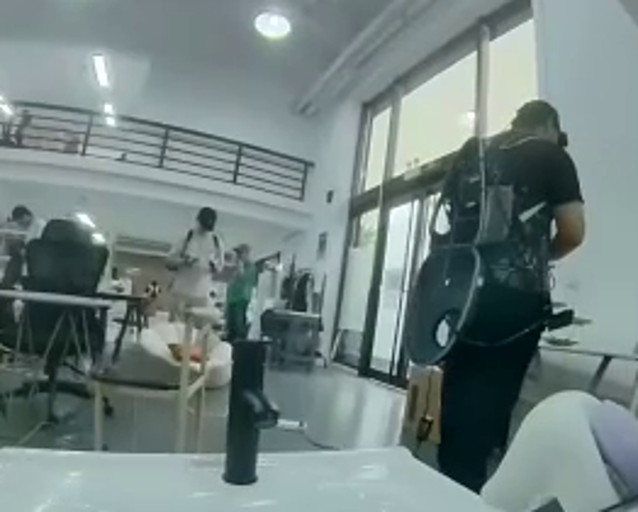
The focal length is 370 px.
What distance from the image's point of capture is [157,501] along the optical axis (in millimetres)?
325

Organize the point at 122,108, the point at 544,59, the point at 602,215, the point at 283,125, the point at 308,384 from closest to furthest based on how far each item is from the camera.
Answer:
the point at 602,215, the point at 544,59, the point at 308,384, the point at 122,108, the point at 283,125

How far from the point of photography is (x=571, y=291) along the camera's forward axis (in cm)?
221.6

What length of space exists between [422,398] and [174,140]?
5.098m

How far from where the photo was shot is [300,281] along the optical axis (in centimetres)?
555.6

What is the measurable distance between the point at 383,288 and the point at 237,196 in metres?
2.668

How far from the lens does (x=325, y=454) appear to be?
1.665ft

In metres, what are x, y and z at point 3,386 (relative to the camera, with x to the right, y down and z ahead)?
(-1.859, 0.640, 1.688)

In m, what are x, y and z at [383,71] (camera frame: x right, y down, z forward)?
(0.888, -2.663, 5.265)

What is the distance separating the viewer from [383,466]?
48.6 cm

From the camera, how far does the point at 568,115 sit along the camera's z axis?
8.288 feet

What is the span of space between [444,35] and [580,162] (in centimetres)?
285.7

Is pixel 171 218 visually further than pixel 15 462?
Yes

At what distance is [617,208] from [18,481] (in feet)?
9.635

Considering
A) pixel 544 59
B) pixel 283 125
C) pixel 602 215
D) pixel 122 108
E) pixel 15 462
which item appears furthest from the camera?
pixel 283 125

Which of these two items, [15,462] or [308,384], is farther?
[308,384]

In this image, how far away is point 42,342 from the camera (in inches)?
54.93

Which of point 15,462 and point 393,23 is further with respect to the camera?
point 393,23

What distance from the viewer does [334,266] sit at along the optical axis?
18.507ft

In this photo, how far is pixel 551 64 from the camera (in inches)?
107.86

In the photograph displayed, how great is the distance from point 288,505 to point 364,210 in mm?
5226

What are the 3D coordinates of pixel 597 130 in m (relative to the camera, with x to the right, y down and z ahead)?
(1.925, -0.995, 2.292)

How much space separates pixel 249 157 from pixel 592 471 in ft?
20.255
